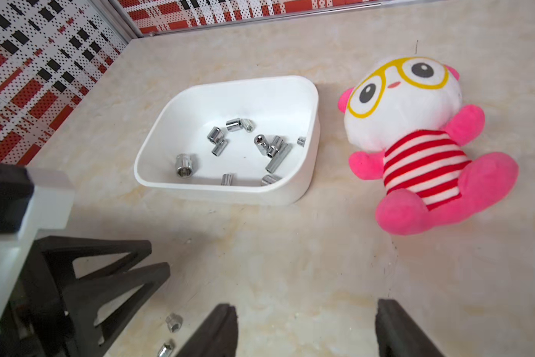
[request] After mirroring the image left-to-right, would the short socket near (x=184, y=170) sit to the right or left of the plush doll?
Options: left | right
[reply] right
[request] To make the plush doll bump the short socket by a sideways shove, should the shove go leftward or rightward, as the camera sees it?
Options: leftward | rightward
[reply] leftward
